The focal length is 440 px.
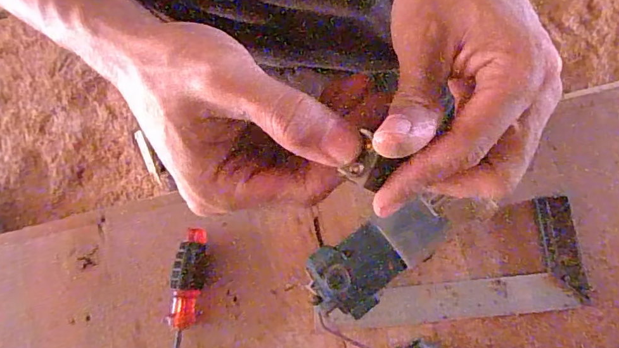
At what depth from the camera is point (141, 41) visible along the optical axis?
197 mm

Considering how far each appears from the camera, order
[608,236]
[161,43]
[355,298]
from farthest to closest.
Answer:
[608,236]
[355,298]
[161,43]

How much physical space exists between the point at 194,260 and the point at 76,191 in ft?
3.73

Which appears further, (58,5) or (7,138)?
(7,138)

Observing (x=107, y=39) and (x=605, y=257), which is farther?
(x=605, y=257)

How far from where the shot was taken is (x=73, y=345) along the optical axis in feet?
1.71

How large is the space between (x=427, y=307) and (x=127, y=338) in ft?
1.13

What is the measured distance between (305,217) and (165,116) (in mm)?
361

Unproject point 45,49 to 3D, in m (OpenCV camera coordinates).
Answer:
(-0.944, -0.449, 1.670)

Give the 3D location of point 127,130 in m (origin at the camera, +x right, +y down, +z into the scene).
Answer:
(-0.574, -0.140, 1.451)

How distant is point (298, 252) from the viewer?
1.727 feet

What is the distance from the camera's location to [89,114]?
1.54 m

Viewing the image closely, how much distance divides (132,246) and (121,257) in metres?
0.02

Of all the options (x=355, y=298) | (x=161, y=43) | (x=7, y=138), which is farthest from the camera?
(x=7, y=138)

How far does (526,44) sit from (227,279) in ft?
1.43

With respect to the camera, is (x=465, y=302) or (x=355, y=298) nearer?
(x=355, y=298)

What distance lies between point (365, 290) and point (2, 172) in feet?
5.10

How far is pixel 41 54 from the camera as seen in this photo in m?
1.67

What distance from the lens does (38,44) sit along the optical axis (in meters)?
1.69

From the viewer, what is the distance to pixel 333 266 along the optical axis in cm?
44.3

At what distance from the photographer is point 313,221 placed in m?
0.53

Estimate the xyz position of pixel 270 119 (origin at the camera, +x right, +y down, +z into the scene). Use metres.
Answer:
(-0.015, -0.021, 0.172)

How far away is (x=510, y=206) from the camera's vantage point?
1.652 ft
